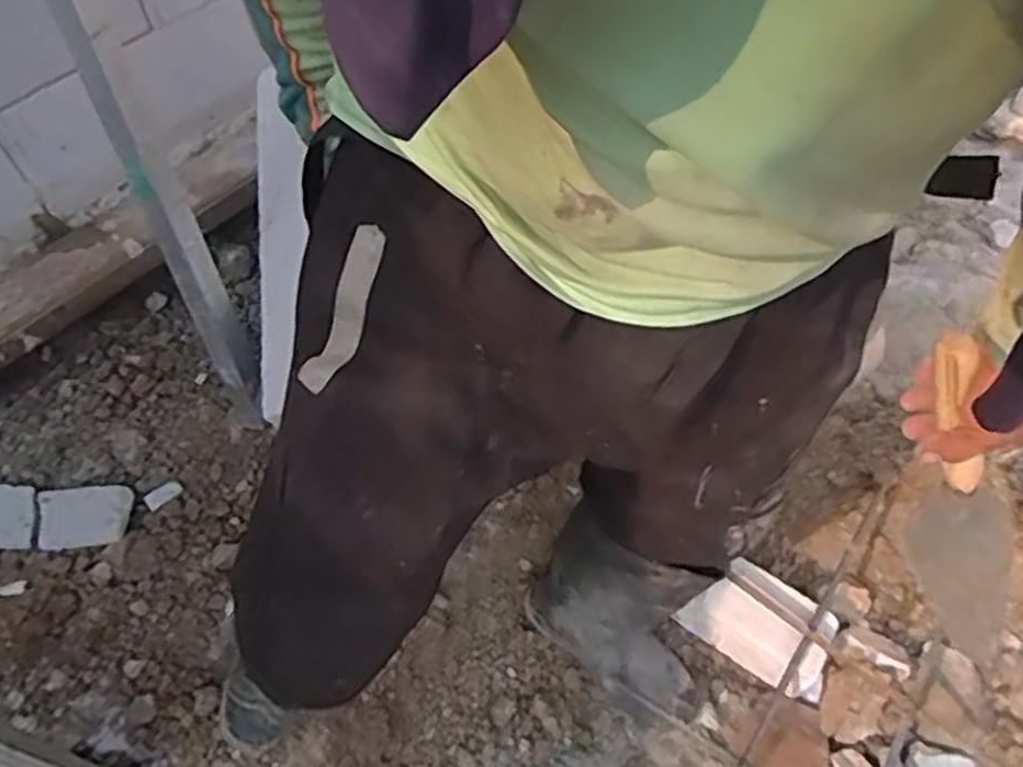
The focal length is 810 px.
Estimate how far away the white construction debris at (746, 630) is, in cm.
113.5
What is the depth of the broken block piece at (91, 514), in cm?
105.3
